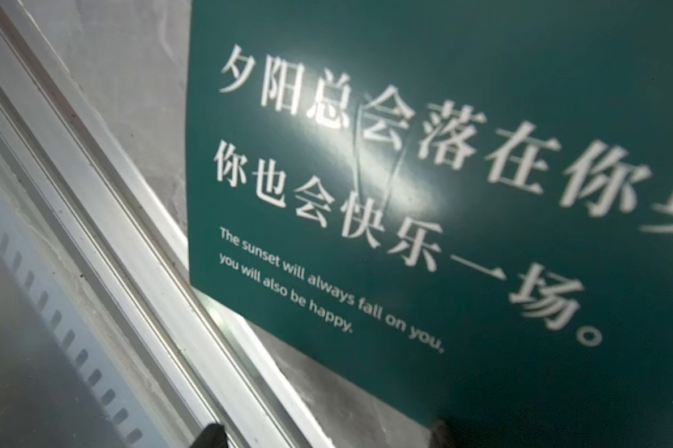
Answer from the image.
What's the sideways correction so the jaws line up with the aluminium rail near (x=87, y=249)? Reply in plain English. For the fingers to line up with the aluminium rail near (x=87, y=249), the hand should shift 9.8 centimetres to the left.
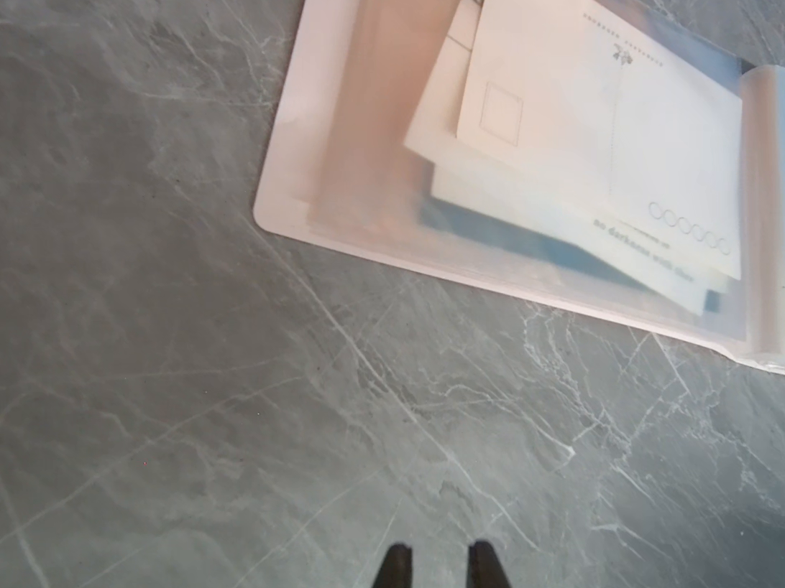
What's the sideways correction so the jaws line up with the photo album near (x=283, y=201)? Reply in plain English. For the fingers to line up with the photo album near (x=283, y=201), the hand should shift 5.4 centimetres to the left.
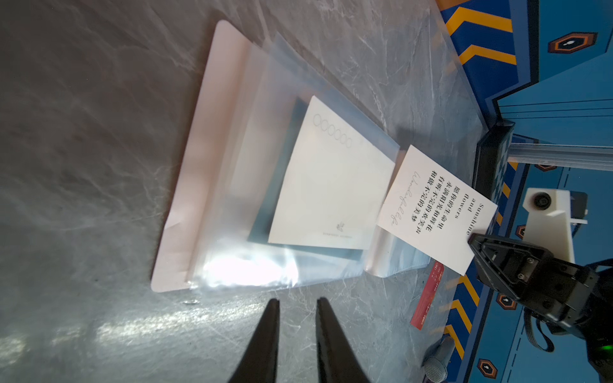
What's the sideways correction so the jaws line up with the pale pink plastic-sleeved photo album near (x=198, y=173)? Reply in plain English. For the fingers to line up with the pale pink plastic-sleeved photo album near (x=198, y=173), the hand should shift 5.9 centimetres to the left.
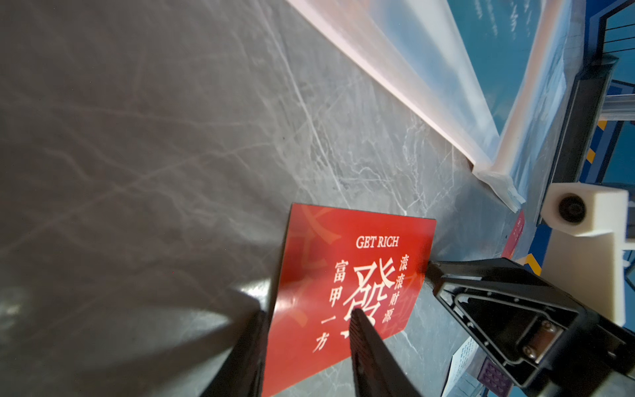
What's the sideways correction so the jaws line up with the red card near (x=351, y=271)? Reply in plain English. For the fingers to line up with the red card near (x=351, y=271), the hand should shift 2.3 centimetres to the right.
